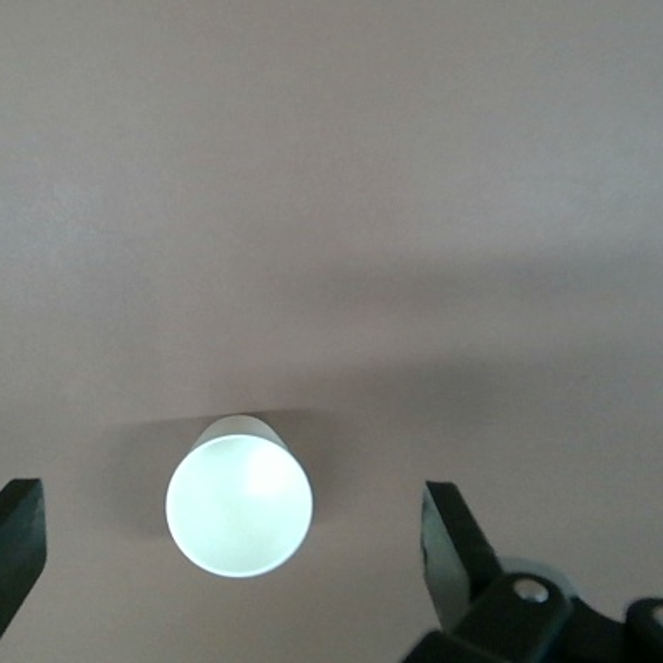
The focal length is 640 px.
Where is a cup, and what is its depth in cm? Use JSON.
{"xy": [238, 495], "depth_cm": 33.5}
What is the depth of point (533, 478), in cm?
43.2
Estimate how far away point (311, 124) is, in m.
0.41
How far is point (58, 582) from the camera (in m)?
0.41
